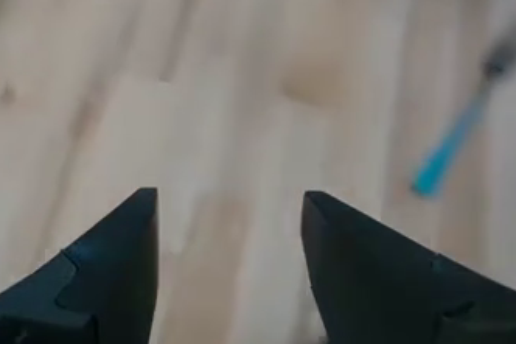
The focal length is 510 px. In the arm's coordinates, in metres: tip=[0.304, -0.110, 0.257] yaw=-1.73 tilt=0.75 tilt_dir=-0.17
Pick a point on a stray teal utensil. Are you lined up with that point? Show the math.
Stray teal utensil: pixel (515, 42)
Spot straight below the gripper: (197, 299)
Error right in the picture ≈ 0.266 m
Error up in the picture ≈ 0.202 m
Picture right, in the arm's axes = (cos(yaw), sin(yaw)) = (cos(-1.73), sin(-1.73)) = (-0.159, -0.987)
Picture up, in the arm's axes = (-sin(yaw), cos(yaw)) = (0.987, -0.159)
Move = error right × picture right + error up × picture up = 0.266 × (-0.159, -0.987) + 0.202 × (0.987, -0.159) = (0.157, -0.295) m
Goal = tip + move = (0.304, -0.110) + (0.157, -0.295) = (0.461, -0.405) m
Distance to move = √(0.157² + (-0.295)²) = 0.334 m
Lined up (within 0.02 m)? 0.334 ≥ 0.02, so no
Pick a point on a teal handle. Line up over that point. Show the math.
Teal handle: pixel (432, 173)
Spot straight below the gripper: (197, 299)
Error right in the picture ≈ 0.178 m
Error up in the picture ≈ 0.089 m
Picture right, in the arm's axes = (cos(yaw), sin(yaw)) = (cos(-1.73), sin(-1.73)) = (-0.159, -0.987)
Picture up, in the arm's axes = (-sin(yaw), cos(yaw)) = (0.987, -0.159)
Move = error right × picture right + error up × picture up = 0.178 × (-0.159, -0.987) + 0.089 × (0.987, -0.159) = (0.060, -0.190) m
Goal = tip + move = (0.304, -0.110) + (0.060, -0.190) = (0.364, -0.300) m
Distance to move = √(0.060² + (-0.190)²) = 0.199 m
Lined up before moving (within 0.02 m)? 0.199 ≥ 0.02, so no
